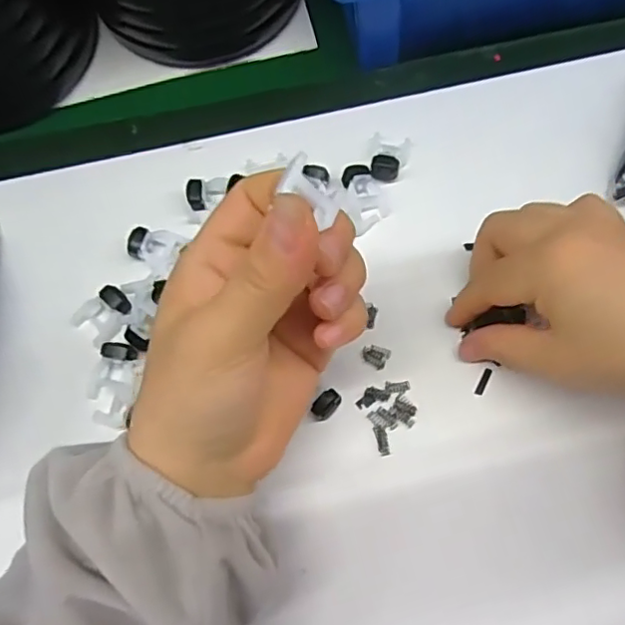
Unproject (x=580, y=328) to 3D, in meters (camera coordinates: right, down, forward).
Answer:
(0.109, 0.006, 0.223)

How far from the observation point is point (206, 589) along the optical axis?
189mm

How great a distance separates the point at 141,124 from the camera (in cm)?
36.8

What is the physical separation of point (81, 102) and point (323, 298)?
0.899ft

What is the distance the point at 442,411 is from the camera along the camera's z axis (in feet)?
0.93

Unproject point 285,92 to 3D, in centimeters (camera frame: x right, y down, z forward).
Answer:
(-1.6, -14.1, 38.8)

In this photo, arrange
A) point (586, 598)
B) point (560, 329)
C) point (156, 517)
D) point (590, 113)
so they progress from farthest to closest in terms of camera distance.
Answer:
point (590, 113) → point (586, 598) → point (560, 329) → point (156, 517)

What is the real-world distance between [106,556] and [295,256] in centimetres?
11.6

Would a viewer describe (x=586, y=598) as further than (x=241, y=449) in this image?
Yes

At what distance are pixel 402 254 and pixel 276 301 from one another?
14.6cm

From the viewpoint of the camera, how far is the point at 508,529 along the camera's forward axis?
26.9cm

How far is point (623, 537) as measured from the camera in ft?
0.83

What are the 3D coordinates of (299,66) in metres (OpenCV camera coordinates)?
(-0.007, -0.159, 0.391)

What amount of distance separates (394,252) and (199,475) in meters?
0.16

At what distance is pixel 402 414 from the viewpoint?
28.3 cm

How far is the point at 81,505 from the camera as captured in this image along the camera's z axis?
0.20 meters

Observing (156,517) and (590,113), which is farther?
(590,113)

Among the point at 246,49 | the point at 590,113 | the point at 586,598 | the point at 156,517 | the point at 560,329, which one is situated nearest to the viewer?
the point at 156,517

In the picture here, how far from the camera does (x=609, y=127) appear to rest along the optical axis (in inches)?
13.39

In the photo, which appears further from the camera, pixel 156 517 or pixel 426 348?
pixel 426 348

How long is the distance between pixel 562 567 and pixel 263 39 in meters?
0.36

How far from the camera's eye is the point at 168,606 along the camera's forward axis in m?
0.19

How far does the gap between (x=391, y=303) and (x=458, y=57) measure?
0.17 metres
